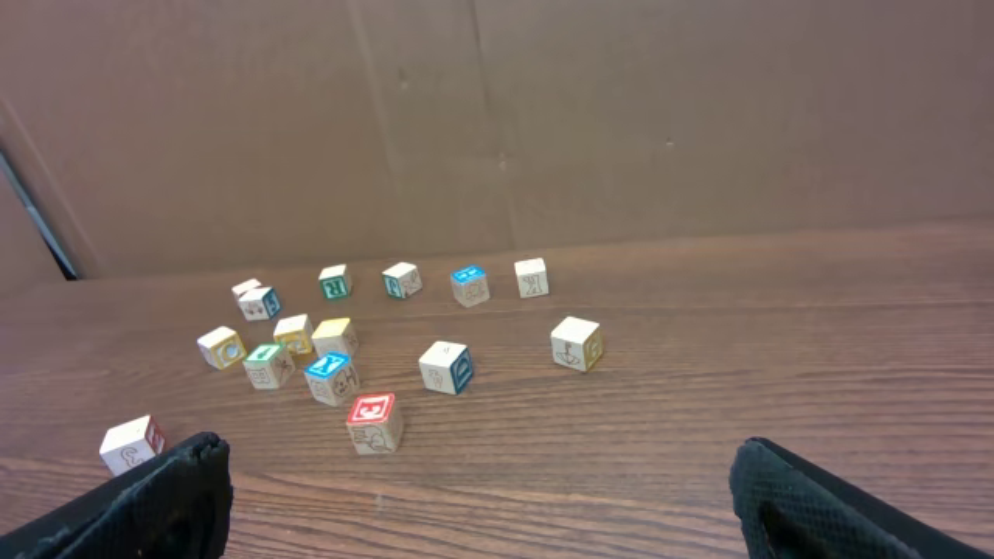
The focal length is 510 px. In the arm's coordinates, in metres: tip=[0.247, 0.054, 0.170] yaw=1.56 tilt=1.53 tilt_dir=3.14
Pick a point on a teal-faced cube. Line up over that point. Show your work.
Teal-faced cube: pixel (446, 364)
Going straight down, the gripper lands: below the image
Offset right in the image: about -0.065 m
Offset up in the image: about 0.253 m
Image right, in the arm's axes = (cos(yaw), sin(yaw)) = (cos(1.56), sin(1.56)) = (0.011, 1.000)
Image up, in the arm's axes = (-sin(yaw), cos(yaw)) = (-1.000, 0.011)
Move = offset right * image right + offset up * image up = -0.065 * (0.011, 1.000) + 0.253 * (-1.000, 0.011) = (-0.254, -0.062) m
Target = tip + move = (0.247, 0.054) + (-0.254, -0.062) = (-0.007, -0.008) m
Distance to move = sqrt((-0.254)^2 + (-0.062)^2) = 0.261 m
Lined up already (within 0.02 m)? 0.261 >= 0.02, so no
